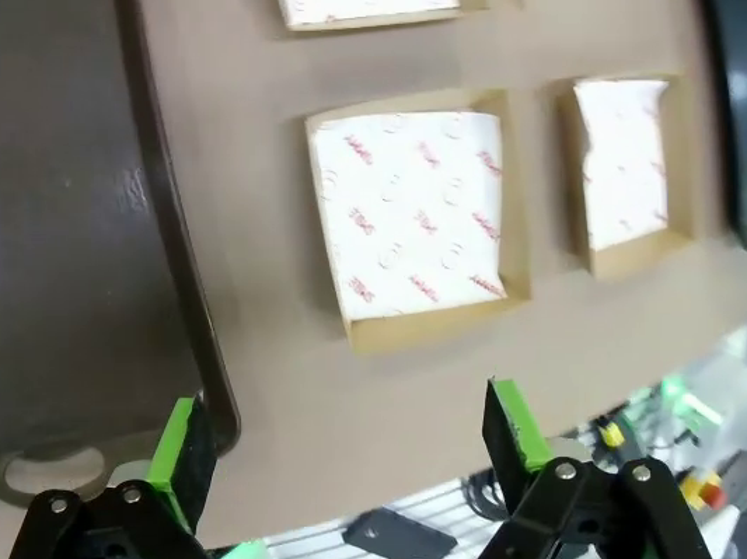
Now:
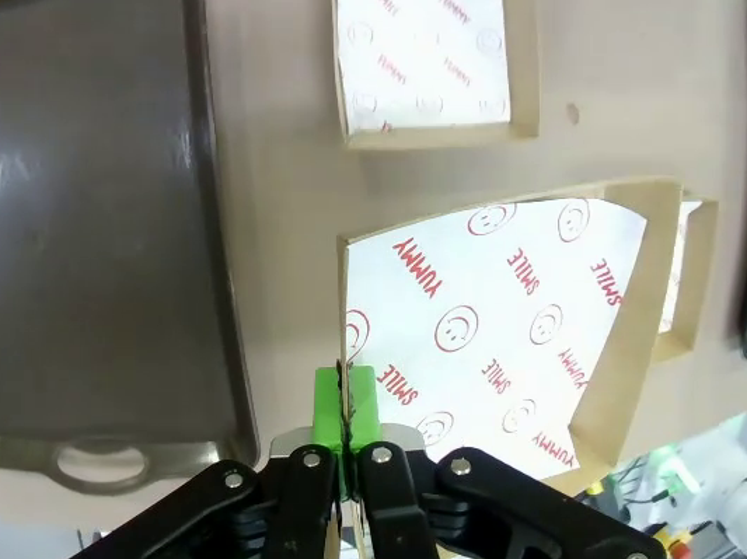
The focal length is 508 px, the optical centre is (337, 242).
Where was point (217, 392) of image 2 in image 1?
[178, 357]
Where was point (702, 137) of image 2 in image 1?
[651, 20]
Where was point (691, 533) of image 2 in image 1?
[719, 473]
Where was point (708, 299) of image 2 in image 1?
[695, 188]
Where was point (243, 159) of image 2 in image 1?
[177, 69]
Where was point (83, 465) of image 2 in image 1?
[34, 477]
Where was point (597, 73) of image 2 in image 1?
out of view
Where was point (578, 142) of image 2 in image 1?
[529, 24]
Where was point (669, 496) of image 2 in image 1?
[691, 436]
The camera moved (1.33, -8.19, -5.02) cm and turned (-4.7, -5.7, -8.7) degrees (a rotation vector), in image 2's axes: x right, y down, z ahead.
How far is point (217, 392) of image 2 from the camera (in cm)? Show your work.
In image 1: (178, 357)
Lens distortion: too large to triangulate
Depth by eye ≈ 37.0 cm
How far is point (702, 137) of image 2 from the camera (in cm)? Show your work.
In image 1: (651, 20)
Lens distortion: too large to triangulate
Depth by eye ≈ 35.4 cm
